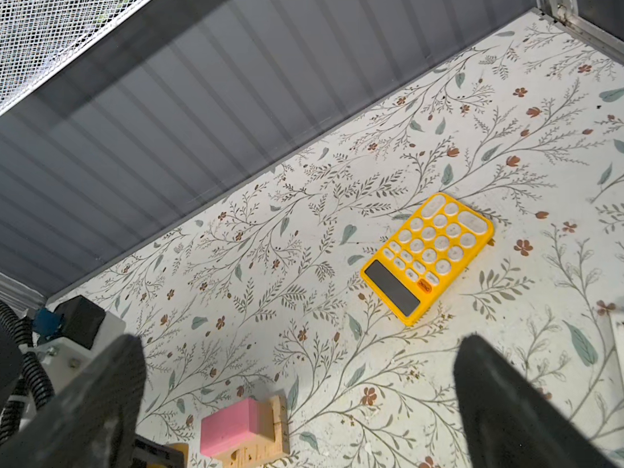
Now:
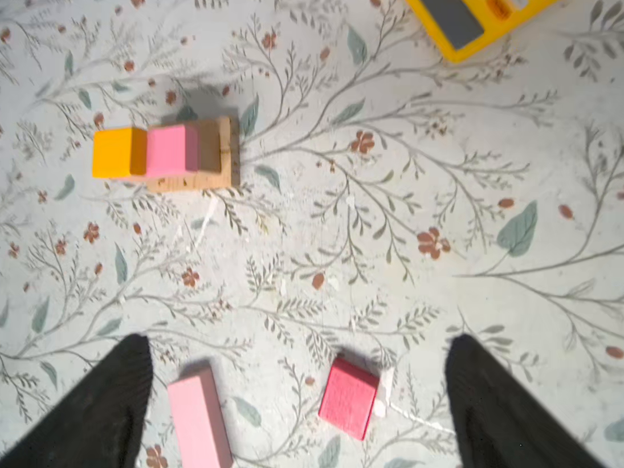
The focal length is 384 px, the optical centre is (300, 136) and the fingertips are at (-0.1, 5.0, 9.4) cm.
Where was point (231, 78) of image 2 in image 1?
[280, 367]
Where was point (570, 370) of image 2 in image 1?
out of view
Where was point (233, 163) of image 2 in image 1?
[284, 434]
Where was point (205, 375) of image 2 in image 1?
out of view
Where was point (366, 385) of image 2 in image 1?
out of view
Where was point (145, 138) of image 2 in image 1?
[216, 418]
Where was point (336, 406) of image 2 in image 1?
out of view
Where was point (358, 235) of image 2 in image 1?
out of view
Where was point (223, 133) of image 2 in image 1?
[275, 408]
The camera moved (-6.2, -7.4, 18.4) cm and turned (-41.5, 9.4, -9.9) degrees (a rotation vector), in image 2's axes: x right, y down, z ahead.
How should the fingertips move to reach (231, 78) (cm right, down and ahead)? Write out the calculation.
In image 1: (280, 367)
Lens distortion: small
With the camera's turn undone = (280, 367) rotated by (41.5, -9.4, 9.9) degrees = (208, 56)
Parallax in x = 208 − 231 = -23 px
Pixels from centre = 208 − 300 = -92 px
Depth = (focal length × move right − pixels from centre × move ahead) ÷ parallax = (384 × (-6.2) − (-92) × 18.4) ÷ (-23) = (-2380.8 − (-1692.8)) ÷ (-23) = -688 ÷ (-23) = 29.9 cm
Right of the camera ≈ -5.4 cm
Down from the camera ≈ -4.2 cm
Offset = (right, down, depth) − fingertips = (-5.4, -4.2, 29.9) − (-0.1, 5.0, 9.4) = (-5.3, -9.2, 20.5) cm
Between the fingers? no
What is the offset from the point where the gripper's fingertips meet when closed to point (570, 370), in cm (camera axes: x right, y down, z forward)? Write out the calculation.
In image 1: out of view, so can't triangulate
Estimated depth ≈ 21.1 cm
Right of the camera ≈ 14.9 cm
Down from the camera ≈ 12.1 cm
Offset = (right, down, depth) − fingertips = (14.9, 12.1, 21.1) − (-0.1, 5.0, 9.4) = (15.0, 7.1, 11.7) cm
Between the fingers? no
